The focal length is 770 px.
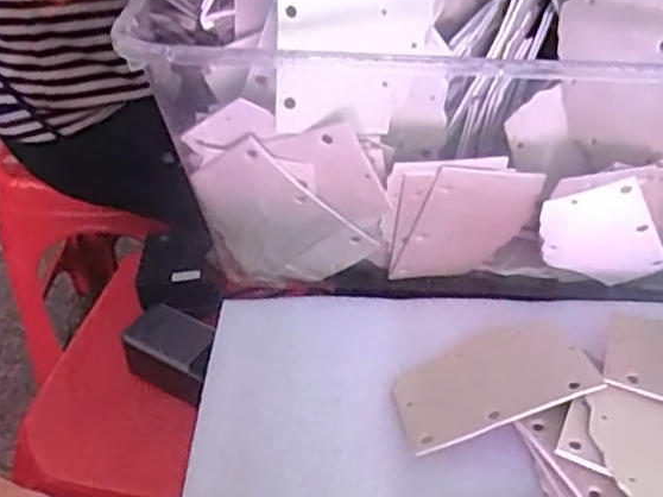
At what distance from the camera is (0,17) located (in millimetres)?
844

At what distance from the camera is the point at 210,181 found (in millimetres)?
363

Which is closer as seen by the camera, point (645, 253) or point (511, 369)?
point (511, 369)

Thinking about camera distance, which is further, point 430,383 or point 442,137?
point 442,137

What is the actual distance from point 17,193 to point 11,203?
0.077ft

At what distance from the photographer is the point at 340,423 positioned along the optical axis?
13.15 inches

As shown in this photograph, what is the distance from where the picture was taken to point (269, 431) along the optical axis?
1.099ft

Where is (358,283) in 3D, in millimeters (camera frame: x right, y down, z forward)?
(15, 19, 406)

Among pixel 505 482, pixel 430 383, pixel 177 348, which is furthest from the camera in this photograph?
pixel 177 348

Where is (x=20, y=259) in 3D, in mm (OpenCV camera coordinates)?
(-410, 17, 1080)

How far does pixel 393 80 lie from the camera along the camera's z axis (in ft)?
1.13

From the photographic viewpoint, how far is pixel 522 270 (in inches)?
15.94

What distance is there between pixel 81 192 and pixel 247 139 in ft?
2.17

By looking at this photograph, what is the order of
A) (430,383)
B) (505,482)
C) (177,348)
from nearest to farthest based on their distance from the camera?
(505,482)
(430,383)
(177,348)

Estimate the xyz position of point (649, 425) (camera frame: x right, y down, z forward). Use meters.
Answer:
(0.130, 0.072, 0.301)

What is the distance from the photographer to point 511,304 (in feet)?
1.26

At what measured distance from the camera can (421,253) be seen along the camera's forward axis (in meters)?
0.39

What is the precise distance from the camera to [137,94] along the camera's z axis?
33.26 inches

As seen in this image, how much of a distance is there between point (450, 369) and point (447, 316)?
0.04 meters

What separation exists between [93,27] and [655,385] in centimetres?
70.0

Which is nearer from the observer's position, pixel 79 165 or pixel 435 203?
pixel 435 203

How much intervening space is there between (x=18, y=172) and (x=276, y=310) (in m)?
0.74

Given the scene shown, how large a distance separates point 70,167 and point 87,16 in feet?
0.60
